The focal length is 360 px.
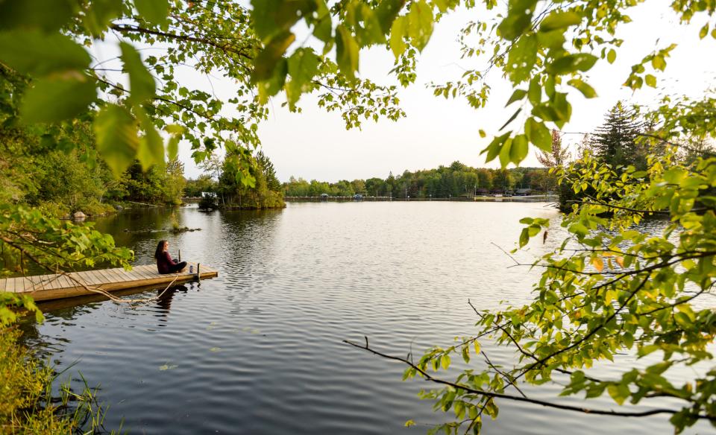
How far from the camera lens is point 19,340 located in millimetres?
9906

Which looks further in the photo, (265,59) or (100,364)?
(100,364)

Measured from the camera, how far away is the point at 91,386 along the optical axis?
25.7 ft

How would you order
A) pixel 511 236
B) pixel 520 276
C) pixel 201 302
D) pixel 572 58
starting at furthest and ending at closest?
pixel 511 236
pixel 520 276
pixel 201 302
pixel 572 58

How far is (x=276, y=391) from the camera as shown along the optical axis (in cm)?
816

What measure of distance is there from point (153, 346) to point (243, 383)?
11.5 ft

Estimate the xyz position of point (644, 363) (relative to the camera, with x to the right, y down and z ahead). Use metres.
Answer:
(7.96, 4.07, 9.87)

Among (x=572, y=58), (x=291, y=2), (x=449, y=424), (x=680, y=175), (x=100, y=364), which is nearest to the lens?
(x=291, y=2)

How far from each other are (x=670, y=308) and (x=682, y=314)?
238mm

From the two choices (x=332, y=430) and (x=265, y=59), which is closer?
(x=265, y=59)

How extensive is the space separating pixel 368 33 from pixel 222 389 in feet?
28.9

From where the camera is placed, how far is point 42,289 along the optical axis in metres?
12.5

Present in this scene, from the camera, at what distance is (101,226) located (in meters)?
40.6

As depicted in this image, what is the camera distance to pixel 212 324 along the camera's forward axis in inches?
474

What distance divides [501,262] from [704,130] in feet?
72.3

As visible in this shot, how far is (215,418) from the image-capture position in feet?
23.4

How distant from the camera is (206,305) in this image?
14094 mm

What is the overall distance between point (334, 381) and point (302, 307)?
5886 mm

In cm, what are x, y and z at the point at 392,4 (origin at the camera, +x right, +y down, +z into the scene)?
(13, -77, 129)

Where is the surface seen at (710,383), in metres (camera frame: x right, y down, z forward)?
(1.39, 0.65, 1.40)

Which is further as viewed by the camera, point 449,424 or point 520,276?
point 520,276

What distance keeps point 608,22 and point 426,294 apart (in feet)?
45.8

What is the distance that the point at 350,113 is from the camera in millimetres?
7219
